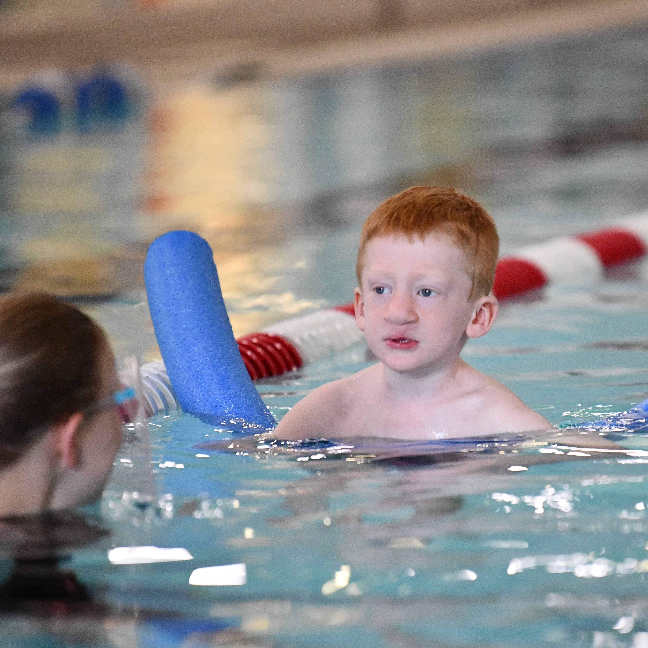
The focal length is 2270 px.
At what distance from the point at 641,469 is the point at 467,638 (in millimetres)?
1549

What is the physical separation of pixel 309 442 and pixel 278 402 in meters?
1.36

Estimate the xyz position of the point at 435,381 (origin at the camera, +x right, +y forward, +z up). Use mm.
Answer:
(265, 5414, -136)

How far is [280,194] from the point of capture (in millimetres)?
15836

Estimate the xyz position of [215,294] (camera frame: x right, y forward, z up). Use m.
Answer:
(-0.29, 6.12, 0.08)

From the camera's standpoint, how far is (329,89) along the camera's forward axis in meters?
30.9

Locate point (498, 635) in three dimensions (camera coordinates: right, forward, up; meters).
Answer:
(0.26, 3.42, -0.47)

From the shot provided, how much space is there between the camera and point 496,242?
5289 mm

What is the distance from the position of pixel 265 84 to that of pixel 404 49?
567 centimetres

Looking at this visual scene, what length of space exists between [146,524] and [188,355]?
163 centimetres

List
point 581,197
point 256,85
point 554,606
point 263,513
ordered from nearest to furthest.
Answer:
point 554,606, point 263,513, point 581,197, point 256,85

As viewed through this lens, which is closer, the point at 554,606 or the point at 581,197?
the point at 554,606

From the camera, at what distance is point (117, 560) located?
158 inches

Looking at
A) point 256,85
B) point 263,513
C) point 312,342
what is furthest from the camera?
point 256,85

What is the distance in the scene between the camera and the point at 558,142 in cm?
1962

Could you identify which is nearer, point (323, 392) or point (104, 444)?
point (104, 444)

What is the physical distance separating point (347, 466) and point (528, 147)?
570 inches

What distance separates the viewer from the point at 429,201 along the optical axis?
16.9 ft

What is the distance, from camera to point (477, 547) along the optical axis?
4047 mm

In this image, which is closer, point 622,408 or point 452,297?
point 452,297

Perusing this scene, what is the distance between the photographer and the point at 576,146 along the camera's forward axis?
19141 mm

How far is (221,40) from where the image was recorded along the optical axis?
42344mm

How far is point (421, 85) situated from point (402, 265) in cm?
2634
